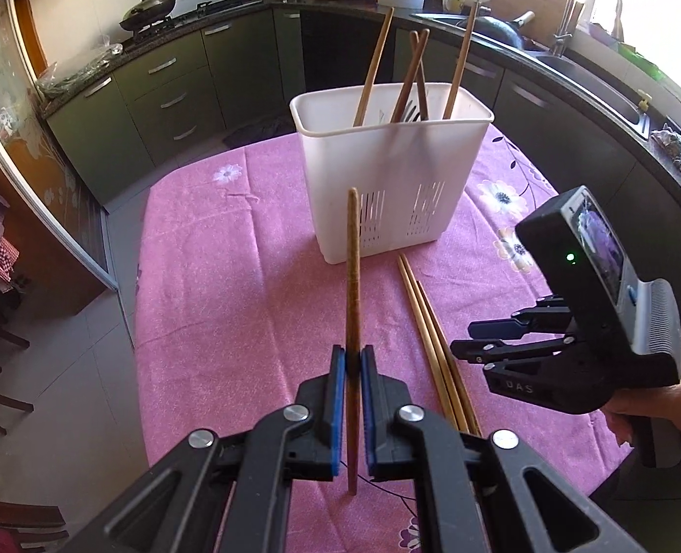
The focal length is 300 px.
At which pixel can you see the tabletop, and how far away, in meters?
(217, 303), 0.285 meters

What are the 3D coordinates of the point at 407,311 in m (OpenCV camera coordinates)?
(0.062, 0.033, 0.275)

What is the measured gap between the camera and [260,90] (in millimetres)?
1478

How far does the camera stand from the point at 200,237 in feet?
1.077

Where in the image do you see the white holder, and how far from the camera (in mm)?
(393,175), 210 mm

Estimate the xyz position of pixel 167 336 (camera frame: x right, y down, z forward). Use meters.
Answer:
(-0.176, 0.060, 0.267)

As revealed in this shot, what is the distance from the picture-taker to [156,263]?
31.1cm

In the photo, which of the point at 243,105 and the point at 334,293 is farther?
the point at 243,105

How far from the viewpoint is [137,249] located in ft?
4.057

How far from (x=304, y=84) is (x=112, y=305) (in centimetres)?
144.8

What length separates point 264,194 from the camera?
357 mm

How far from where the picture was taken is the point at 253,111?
156.9 cm

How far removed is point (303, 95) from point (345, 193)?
3.25 inches

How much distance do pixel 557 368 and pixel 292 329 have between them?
215 millimetres

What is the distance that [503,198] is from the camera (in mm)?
350

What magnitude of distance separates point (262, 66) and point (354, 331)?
1.776 m

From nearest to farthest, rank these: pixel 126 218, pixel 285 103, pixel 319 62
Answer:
1. pixel 319 62
2. pixel 126 218
3. pixel 285 103

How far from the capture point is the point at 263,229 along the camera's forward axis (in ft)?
1.076

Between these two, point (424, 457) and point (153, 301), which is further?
point (153, 301)
